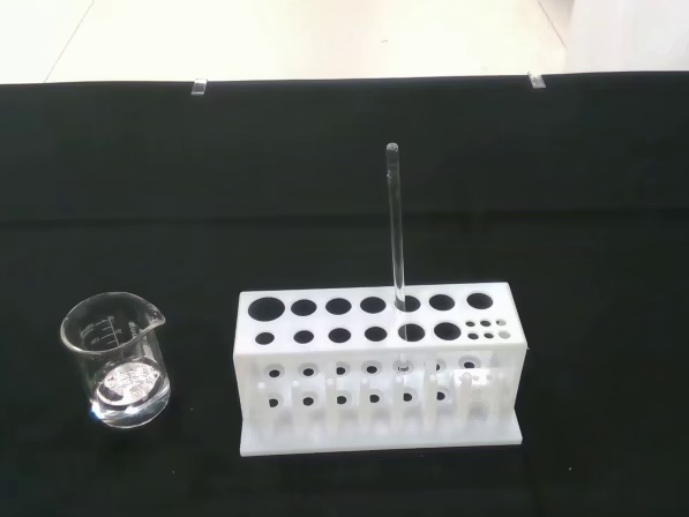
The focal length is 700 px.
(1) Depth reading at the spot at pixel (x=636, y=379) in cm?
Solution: 62.9 cm.
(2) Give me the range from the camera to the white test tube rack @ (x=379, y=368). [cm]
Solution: 56.7 cm.
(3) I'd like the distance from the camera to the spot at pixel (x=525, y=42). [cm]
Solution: 271.3 cm.
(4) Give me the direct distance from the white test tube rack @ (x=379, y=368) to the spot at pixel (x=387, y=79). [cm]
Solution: 61.0 cm.
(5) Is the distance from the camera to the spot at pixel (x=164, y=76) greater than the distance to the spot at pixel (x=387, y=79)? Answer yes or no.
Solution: Yes.
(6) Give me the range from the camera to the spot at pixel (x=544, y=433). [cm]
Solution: 58.6 cm.
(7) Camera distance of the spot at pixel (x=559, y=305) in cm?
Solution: 69.8 cm.
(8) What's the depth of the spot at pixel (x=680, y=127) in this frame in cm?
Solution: 94.7 cm.
